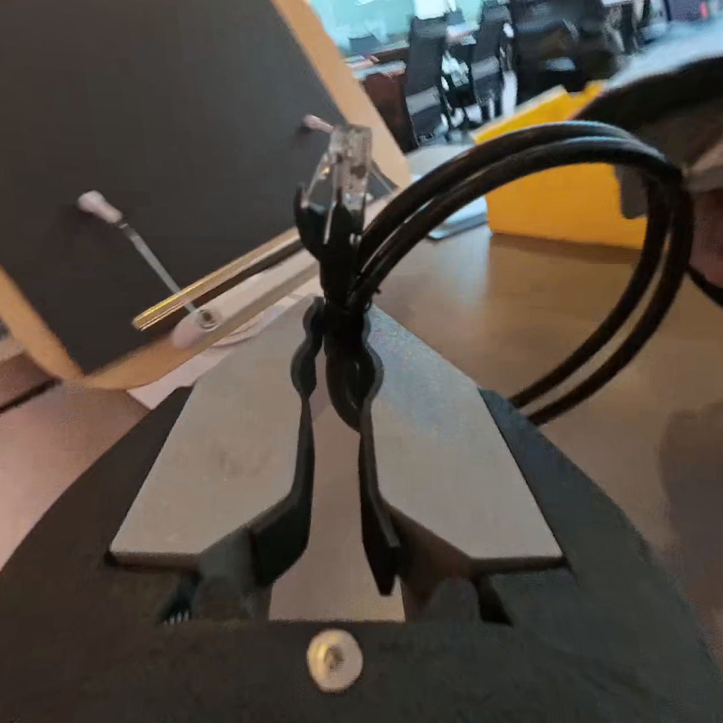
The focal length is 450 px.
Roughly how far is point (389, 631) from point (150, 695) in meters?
0.03

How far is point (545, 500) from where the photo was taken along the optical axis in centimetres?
7.5

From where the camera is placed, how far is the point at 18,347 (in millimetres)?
484

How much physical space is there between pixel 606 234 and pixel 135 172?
1.302ft

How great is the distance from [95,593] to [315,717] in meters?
0.03

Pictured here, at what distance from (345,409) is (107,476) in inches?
2.93

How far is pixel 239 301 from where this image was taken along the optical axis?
10.34 inches

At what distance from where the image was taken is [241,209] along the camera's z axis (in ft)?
0.97

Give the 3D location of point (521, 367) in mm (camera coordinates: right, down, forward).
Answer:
(108, 3, 317)

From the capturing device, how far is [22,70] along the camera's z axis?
0.23 m

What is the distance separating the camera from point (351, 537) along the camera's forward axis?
232 mm

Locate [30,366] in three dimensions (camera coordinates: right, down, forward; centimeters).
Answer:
(-33.6, 0.4, 44.2)

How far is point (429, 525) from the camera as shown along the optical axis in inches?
2.74

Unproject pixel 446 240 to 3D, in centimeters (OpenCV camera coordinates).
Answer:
(9.5, -13.9, 51.4)

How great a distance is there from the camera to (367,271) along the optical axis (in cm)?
11.4

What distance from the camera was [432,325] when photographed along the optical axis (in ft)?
1.24
